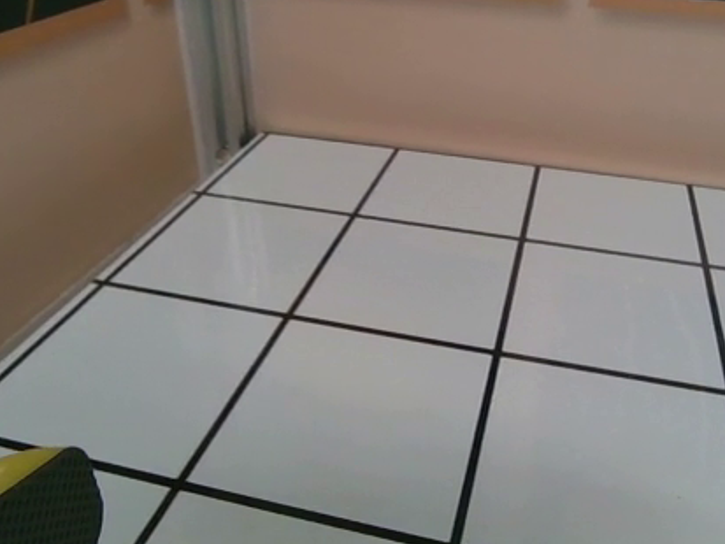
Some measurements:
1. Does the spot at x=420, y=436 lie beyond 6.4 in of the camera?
Yes.
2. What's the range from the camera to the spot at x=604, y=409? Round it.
About 11 in.
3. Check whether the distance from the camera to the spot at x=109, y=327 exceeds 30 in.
No.
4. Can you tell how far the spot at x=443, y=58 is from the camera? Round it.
About 19 in.
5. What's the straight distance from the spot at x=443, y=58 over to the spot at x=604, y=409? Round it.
About 12 in.
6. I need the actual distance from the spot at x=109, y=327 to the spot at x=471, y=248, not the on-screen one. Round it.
About 7 in.
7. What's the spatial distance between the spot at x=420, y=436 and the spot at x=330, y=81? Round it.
About 13 in.
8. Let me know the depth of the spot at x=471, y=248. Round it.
About 15 in.
